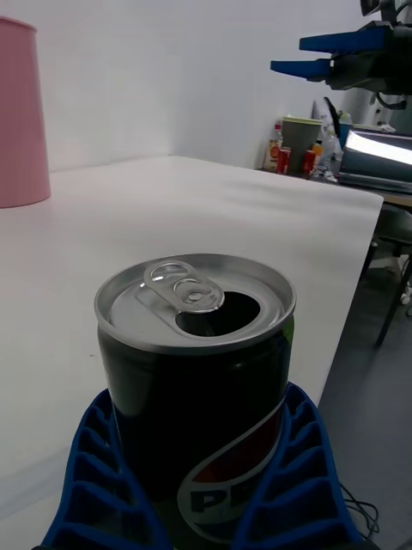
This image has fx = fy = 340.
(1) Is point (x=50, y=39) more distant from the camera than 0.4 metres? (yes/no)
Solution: Yes
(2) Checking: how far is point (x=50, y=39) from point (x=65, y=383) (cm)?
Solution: roughly 66 centimetres
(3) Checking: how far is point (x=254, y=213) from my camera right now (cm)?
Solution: Its depth is about 56 centimetres.
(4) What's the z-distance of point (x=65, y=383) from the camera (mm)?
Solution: Depth: 203 millimetres.
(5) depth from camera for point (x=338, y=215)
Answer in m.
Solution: 0.59 metres.
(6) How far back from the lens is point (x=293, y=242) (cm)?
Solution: I'd say 45 centimetres.
